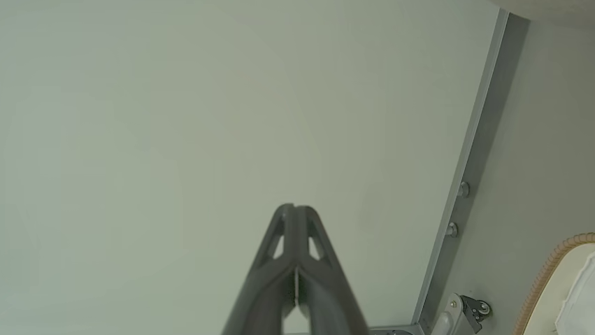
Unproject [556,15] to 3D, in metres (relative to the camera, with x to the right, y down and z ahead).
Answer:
(0.199, -0.118, 0.271)

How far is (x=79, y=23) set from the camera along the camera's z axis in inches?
21.17

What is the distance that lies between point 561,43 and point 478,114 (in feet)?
0.55

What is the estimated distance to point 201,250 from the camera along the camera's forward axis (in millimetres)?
740

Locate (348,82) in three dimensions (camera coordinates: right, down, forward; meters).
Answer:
(0.091, -0.151, 0.625)

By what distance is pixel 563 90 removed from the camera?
56.1 centimetres

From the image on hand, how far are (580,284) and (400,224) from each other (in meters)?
0.38

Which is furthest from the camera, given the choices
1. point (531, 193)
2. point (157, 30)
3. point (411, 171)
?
point (411, 171)

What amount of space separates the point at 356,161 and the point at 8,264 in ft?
2.56

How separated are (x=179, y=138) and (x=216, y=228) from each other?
8.31 inches

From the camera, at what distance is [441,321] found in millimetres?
749

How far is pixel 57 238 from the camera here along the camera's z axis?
0.69m

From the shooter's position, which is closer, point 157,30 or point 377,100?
point 157,30

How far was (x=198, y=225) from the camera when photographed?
71.4 cm

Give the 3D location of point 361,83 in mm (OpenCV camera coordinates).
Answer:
(114, -150, 628)

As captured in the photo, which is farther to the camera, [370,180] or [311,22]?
[370,180]

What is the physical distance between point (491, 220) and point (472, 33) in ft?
1.24

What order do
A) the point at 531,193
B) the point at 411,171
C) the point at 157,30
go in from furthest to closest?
1. the point at 411,171
2. the point at 531,193
3. the point at 157,30

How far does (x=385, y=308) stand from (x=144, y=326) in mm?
618

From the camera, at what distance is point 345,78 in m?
0.62

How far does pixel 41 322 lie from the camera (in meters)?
0.78

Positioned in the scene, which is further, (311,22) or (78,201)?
(78,201)

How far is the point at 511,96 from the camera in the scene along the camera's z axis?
678 mm
